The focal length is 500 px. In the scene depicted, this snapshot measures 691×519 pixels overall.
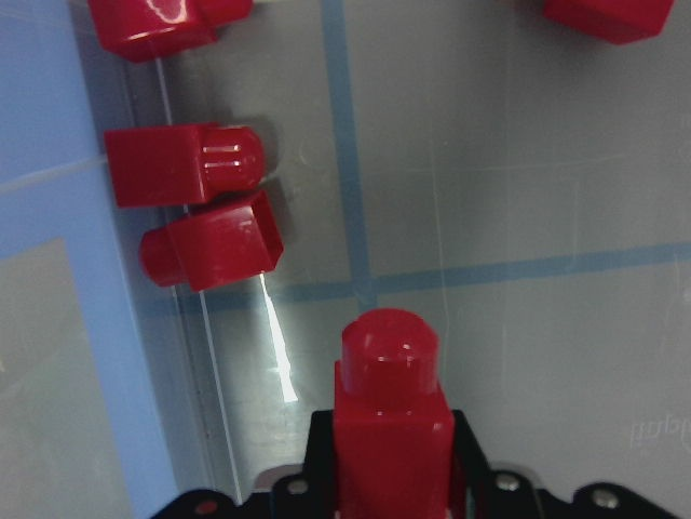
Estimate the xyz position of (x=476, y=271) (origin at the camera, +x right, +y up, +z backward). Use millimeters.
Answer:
(64, -5, -251)

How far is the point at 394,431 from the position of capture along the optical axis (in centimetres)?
12.7

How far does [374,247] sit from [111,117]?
12.8cm

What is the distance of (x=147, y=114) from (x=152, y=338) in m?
0.102

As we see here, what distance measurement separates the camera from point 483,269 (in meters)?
0.250

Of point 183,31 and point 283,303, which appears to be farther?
point 283,303

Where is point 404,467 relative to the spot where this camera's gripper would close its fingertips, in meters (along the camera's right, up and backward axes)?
(0.002, 0.006, 0.035)

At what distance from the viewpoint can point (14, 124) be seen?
157 mm

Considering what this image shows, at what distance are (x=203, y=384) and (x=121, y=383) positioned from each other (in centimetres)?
6.5

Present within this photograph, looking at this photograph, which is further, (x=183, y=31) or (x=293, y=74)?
(x=293, y=74)

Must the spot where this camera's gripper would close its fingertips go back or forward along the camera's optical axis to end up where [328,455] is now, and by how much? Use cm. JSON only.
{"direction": "back", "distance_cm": 3.5}

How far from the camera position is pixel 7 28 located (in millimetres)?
156

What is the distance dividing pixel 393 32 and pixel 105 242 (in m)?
0.148

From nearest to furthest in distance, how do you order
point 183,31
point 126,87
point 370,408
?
point 370,408, point 183,31, point 126,87

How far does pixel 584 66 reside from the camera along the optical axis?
0.223 metres

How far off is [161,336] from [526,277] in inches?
7.16

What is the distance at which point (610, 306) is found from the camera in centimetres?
25.7

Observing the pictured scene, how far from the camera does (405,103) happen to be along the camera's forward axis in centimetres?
22.6

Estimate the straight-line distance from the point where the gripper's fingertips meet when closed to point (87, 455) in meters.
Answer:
0.108

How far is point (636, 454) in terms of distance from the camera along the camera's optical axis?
0.934 feet

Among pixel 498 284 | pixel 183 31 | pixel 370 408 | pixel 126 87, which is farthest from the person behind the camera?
pixel 498 284

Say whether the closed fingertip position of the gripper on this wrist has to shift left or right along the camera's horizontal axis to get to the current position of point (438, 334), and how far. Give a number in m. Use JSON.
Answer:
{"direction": "right", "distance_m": 0.035}

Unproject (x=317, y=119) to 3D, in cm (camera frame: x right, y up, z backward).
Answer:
(-1.4, 6.4, -22.7)

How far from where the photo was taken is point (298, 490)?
111mm

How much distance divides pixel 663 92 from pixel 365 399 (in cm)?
20.2

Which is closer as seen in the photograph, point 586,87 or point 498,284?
point 586,87

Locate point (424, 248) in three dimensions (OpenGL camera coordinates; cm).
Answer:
(3.8, 0.7, -24.6)
